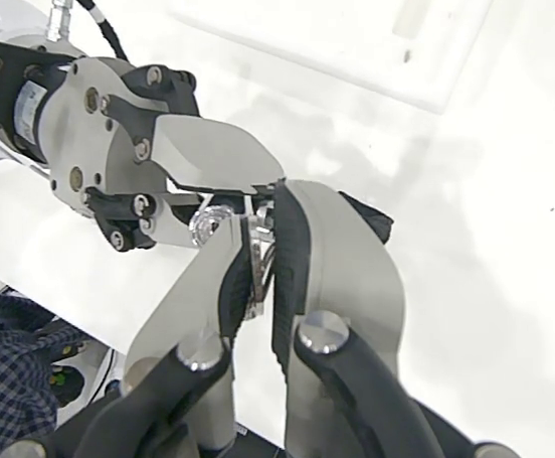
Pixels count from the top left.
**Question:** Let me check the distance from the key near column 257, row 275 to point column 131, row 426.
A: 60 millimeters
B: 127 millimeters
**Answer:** A

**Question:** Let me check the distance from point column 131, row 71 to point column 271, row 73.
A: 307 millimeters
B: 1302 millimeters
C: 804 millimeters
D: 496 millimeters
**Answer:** A

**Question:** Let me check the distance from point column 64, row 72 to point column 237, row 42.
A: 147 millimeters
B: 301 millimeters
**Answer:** B

